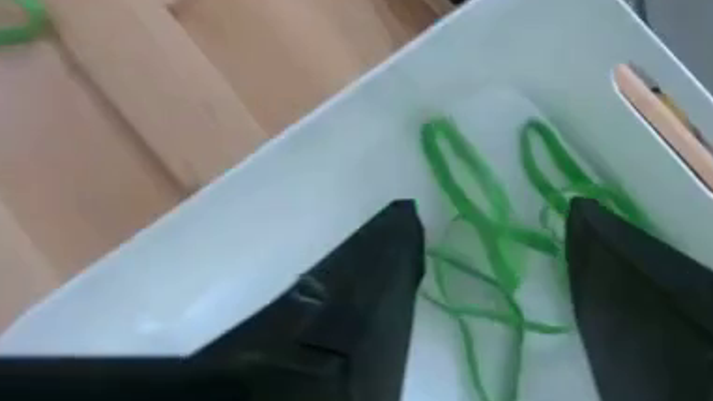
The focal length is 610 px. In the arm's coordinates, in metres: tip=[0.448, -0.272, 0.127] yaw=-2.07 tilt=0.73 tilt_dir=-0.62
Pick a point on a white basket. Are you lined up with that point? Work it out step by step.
White basket: pixel (702, 235)
Spot straight below the gripper: (440, 293)
Error right in the picture ≈ 0.088 m
Error up in the picture ≈ 0.018 m
Picture right, in the arm's axes = (cos(yaw), sin(yaw)) = (cos(-2.07), sin(-2.07)) = (-0.479, -0.878)
Picture up, in the arm's axes = (-sin(yaw), cos(yaw)) = (0.878, -0.479)
Move = error right × picture right + error up × picture up = 0.088 × (-0.479, -0.878) + 0.018 × (0.878, -0.479) = (-0.026, -0.086) m
Goal = tip + move = (0.448, -0.272) + (-0.026, -0.086) = (0.422, -0.358) m
Length of the move = √((-0.026)² + (-0.086)²) = 0.090 m
Lined up (within 0.02 m)? 0.090 ≥ 0.02, so no
